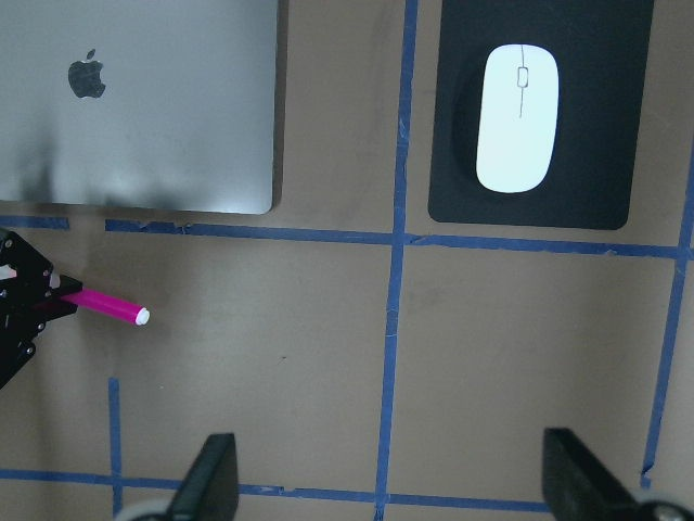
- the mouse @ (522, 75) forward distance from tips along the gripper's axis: 23.9 cm
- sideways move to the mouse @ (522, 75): 11.9 cm right
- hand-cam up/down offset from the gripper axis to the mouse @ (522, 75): 17.8 cm up
